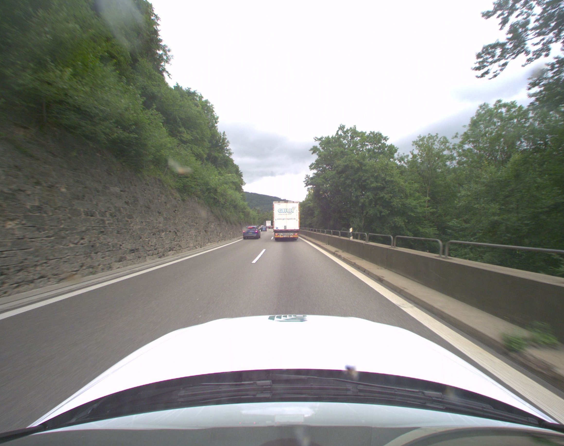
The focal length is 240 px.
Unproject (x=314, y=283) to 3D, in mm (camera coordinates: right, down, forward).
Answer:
(877, 1599, 6298)

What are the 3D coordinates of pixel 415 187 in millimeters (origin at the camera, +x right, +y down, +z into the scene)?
(16020, -4219, 28012)

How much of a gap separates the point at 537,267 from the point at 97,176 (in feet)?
66.2

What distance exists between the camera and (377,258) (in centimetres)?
852

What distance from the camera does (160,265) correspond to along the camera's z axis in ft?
31.8

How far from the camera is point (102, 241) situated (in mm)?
8062

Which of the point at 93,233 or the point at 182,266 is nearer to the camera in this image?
the point at 93,233

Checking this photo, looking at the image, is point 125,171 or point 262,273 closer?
point 262,273

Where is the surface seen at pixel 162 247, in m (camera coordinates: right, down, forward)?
(-5.95, 1.20, 11.82)

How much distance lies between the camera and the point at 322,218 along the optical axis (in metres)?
46.9

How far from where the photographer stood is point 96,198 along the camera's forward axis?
27.4ft

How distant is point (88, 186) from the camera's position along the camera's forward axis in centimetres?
813

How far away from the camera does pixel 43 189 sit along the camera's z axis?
6.53 m

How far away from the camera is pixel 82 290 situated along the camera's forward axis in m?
5.81

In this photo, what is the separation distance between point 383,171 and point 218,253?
19783 mm

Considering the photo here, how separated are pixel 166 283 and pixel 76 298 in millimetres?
1835

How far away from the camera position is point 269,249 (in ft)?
52.0

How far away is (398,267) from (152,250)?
10179 mm

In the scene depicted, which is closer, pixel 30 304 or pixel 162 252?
pixel 30 304

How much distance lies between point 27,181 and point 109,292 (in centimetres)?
370

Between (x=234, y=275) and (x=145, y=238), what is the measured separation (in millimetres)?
5636

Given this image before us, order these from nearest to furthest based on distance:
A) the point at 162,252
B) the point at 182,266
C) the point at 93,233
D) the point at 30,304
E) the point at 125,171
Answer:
the point at 30,304
the point at 93,233
the point at 182,266
the point at 125,171
the point at 162,252

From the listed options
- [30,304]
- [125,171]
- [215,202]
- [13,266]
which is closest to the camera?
[30,304]
